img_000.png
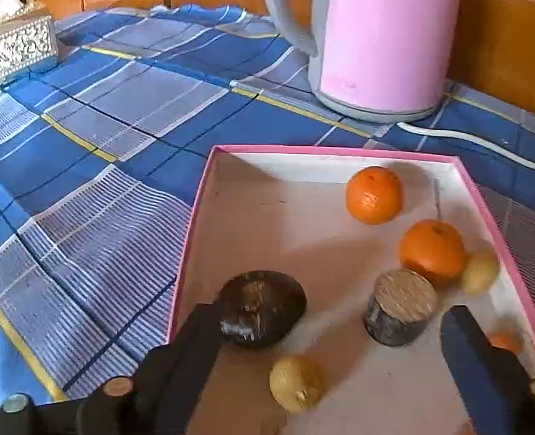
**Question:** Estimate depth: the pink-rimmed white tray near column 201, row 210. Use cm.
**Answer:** 23.3

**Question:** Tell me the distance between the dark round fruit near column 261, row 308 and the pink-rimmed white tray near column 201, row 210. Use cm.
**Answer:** 8.1

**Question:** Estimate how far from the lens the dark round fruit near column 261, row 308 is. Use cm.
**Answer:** 17.8

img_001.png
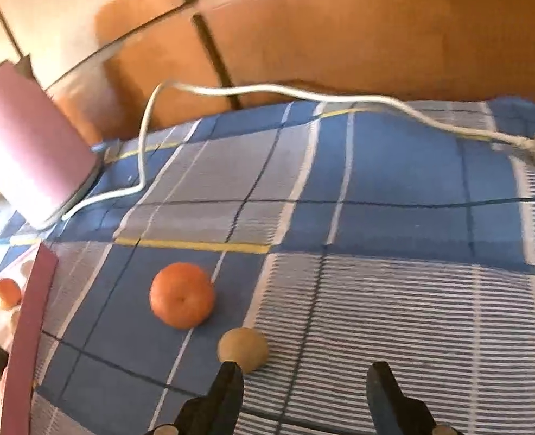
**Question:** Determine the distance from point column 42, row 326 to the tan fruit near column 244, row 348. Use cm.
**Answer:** 22.8

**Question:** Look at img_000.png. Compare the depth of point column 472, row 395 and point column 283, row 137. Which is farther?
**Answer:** point column 283, row 137

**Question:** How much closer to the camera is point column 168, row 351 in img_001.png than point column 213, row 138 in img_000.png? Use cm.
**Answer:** 13.8

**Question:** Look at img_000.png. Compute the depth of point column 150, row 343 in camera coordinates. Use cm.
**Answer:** 19.3

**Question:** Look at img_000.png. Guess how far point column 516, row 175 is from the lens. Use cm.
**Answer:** 29.8

